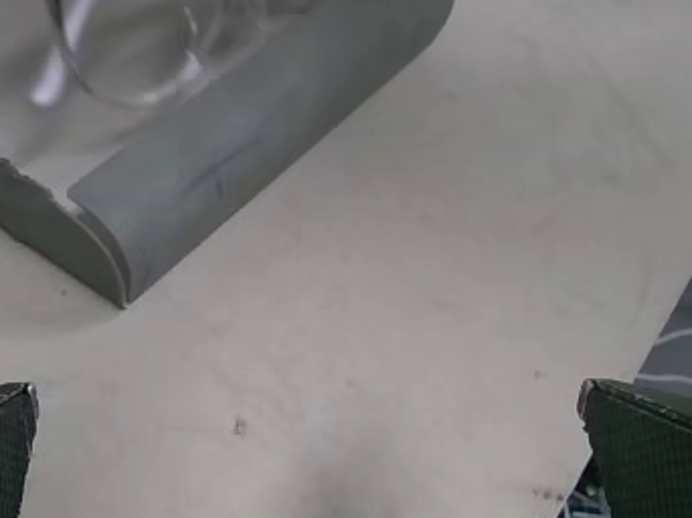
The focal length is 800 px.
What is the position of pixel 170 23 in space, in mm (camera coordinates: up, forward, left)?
(63, 217, 47)

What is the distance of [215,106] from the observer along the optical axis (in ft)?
0.645

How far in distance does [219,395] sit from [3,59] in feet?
0.424

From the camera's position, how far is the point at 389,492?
16.1 cm

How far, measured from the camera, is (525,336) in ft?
0.639

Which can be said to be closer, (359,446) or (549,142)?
(359,446)

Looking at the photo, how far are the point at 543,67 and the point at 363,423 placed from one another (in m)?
0.159

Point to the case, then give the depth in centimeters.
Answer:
(201,156), 18.7 centimeters

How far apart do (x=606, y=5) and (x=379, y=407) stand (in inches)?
8.18

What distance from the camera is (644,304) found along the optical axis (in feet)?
0.680

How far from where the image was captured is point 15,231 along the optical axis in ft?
0.641

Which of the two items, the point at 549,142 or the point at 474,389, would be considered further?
the point at 549,142

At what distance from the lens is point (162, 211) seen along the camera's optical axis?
18.1cm

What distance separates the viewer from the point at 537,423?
177mm

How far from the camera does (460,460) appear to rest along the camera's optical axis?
0.168 metres

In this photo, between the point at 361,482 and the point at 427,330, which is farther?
the point at 427,330

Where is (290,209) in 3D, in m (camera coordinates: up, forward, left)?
(0.013, 0.215, 0.015)

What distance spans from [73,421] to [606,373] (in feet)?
0.393
